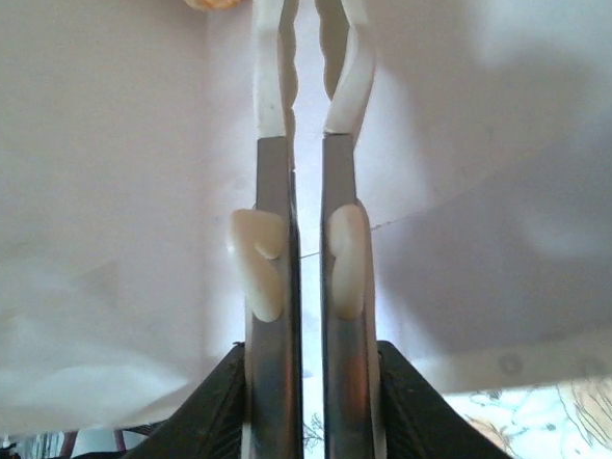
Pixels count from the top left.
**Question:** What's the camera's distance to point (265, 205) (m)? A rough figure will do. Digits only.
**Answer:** 0.09

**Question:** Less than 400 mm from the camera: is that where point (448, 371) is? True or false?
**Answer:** true

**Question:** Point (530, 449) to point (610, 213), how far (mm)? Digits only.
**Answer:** 85

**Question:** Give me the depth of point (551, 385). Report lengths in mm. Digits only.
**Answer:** 134

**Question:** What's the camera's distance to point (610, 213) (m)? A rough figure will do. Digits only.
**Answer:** 0.12

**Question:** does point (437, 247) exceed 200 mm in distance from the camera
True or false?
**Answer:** false

